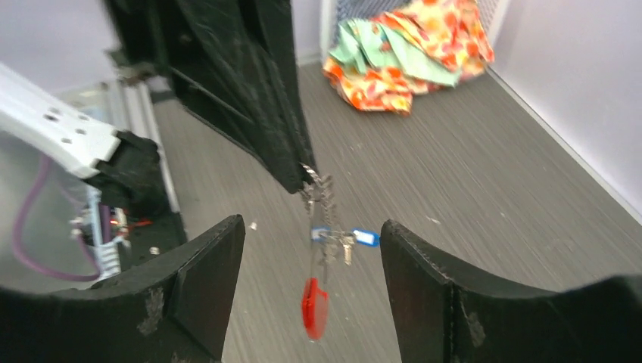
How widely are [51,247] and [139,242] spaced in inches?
5.25

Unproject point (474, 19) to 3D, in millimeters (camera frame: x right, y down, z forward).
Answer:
(303, -321, 625)

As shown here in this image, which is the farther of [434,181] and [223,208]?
[434,181]

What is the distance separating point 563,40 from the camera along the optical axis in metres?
0.59

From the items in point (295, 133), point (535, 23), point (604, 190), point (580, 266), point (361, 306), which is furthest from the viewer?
point (535, 23)

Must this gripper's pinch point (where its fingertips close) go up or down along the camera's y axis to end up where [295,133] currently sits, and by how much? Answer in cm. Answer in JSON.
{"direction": "up", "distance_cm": 4.1}

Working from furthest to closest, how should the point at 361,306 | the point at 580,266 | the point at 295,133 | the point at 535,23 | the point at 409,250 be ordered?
1. the point at 535,23
2. the point at 580,266
3. the point at 361,306
4. the point at 295,133
5. the point at 409,250

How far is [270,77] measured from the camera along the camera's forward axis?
131mm

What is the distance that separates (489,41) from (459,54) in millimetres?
90

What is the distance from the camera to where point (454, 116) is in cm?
65.9

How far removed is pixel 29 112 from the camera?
0.34 metres

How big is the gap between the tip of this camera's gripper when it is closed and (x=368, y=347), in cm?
35.8

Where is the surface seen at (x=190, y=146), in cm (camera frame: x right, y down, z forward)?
(-22.8, -7.1, 59.0)

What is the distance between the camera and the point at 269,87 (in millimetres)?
131

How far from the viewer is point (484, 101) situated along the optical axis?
68.4 centimetres

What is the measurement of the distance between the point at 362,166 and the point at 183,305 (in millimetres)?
521

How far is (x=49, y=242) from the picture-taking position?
0.49 metres

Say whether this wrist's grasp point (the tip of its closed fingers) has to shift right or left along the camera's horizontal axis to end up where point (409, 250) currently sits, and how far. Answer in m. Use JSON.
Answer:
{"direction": "right", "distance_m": 0.032}

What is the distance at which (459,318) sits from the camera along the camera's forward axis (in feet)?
0.22

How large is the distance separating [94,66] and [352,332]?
66.7cm

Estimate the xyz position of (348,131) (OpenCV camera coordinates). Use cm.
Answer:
(6.0, -10.4, 62.6)

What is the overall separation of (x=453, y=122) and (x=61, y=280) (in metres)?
0.71

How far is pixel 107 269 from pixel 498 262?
1.925 ft

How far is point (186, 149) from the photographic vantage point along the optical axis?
23.11 inches

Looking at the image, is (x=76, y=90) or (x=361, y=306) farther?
(x=76, y=90)

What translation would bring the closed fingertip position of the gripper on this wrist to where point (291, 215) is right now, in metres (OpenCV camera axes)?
(-0.039, 0.030, 0.382)

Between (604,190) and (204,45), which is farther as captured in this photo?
(604,190)
